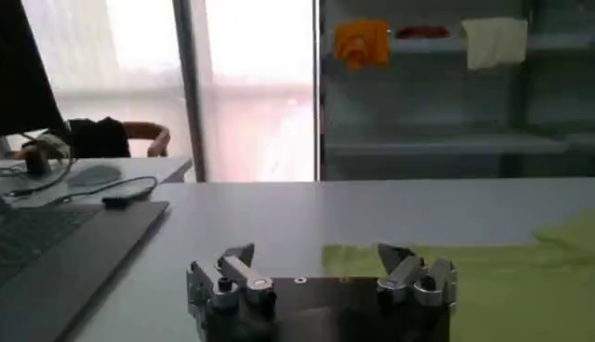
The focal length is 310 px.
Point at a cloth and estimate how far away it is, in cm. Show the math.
Position in the image: (496, 34)
Edge pixels: (467, 44), (526, 40)
Apparent size = √((526 − 467)² + (44 − 40)²) = 59 px
Real size ≈ 19.7 cm
Depth = focal length × real size ÷ apparent size = 310 × 19.7 ÷ 59 = 103.5 cm
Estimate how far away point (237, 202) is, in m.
0.533
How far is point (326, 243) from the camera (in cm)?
39.9
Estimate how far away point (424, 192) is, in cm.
55.3
